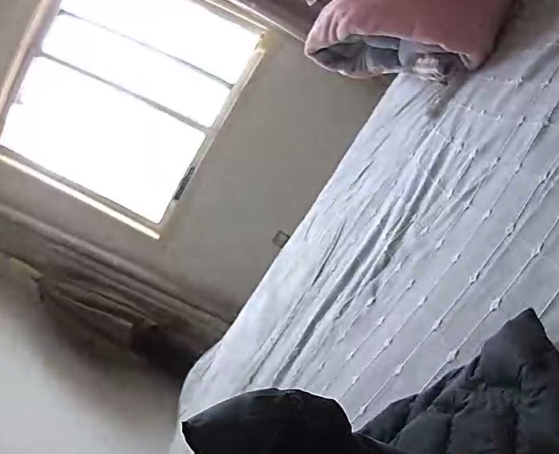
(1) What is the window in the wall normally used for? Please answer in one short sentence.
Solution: A window is normally used to let daylight and often fresh air into a room.
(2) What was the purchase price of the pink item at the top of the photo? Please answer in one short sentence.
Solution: The purchase price of the pink item cannot be determined from the photo.
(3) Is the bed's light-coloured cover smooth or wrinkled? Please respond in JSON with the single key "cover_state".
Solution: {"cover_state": "wrinkled"}
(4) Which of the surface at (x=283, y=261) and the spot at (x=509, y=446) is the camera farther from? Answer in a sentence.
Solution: When the surface at (x=283, y=261) and the spot at (x=509, y=446) are compared by camera distance, the farther is the surface at (x=283, y=261).
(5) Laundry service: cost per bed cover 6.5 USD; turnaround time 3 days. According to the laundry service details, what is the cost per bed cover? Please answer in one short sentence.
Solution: The cost per bed cover is 6.5 USD.
